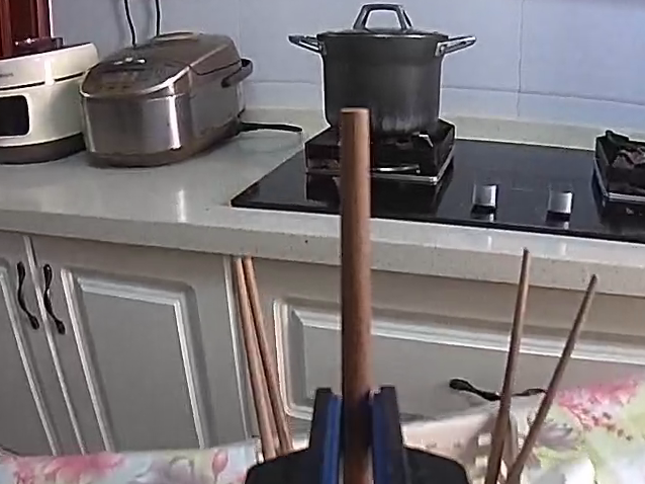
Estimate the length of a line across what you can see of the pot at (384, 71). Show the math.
Actual size ~ 25.5 cm
Edge pixels: (293, 34), (440, 97)
Apparent size = sqrt((440 - 293)**2 + (97 - 34)**2) = 160 px
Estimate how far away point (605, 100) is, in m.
1.163
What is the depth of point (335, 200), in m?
0.865
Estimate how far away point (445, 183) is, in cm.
94.2
